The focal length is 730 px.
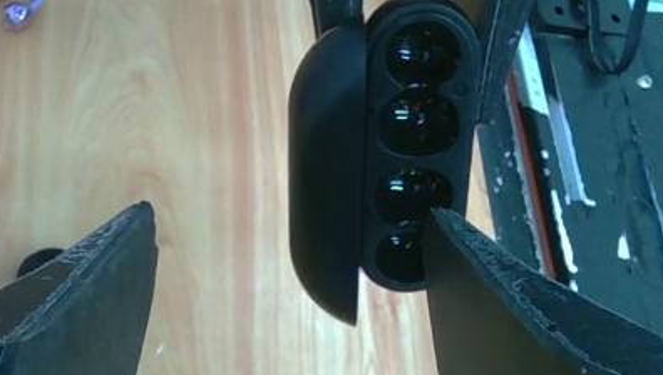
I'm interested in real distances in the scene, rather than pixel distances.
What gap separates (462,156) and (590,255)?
251 millimetres

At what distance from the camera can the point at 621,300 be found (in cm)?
37.0

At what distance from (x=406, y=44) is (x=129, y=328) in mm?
75

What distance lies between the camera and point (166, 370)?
0.283m

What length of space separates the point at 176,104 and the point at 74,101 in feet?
0.146

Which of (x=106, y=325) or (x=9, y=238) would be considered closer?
(x=106, y=325)

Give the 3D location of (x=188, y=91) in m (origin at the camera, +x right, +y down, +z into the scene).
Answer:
(-0.066, -0.044, 0.327)

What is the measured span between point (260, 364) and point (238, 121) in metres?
0.108

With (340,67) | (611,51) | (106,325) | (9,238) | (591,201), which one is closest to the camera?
(106,325)

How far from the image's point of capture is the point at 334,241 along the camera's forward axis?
0.142 meters

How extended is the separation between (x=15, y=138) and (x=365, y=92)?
0.210 m

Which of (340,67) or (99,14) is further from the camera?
(99,14)

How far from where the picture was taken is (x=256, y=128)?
0.333m

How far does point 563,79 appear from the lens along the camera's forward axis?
0.410 m

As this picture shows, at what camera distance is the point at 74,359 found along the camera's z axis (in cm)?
9.3

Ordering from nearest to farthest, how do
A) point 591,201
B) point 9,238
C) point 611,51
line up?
point 9,238, point 591,201, point 611,51

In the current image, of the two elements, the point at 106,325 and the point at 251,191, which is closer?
the point at 106,325

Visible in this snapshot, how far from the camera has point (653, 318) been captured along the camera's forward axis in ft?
1.220

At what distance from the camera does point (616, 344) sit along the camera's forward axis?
8.6 cm

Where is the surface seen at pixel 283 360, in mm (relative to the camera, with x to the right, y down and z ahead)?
(-20, 70, 300)

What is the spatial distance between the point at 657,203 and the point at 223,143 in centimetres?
23.6

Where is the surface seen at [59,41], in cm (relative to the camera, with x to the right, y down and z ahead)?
(-12.2, -6.5, 31.3)

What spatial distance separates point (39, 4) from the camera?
12.31 inches
